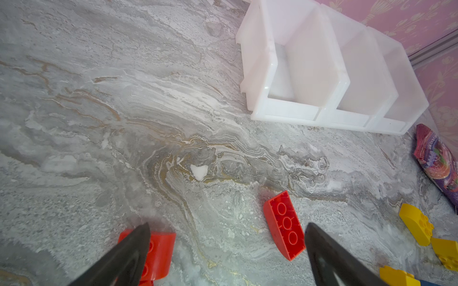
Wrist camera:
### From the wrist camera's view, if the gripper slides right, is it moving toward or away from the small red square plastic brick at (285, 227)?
toward

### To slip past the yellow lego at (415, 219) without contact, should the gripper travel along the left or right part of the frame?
left

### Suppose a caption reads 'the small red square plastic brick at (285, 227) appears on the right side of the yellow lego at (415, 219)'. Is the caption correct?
no

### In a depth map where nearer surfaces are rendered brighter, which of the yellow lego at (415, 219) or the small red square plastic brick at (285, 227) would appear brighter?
the small red square plastic brick

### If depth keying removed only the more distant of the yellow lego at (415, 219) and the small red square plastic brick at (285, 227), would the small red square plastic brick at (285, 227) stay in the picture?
yes

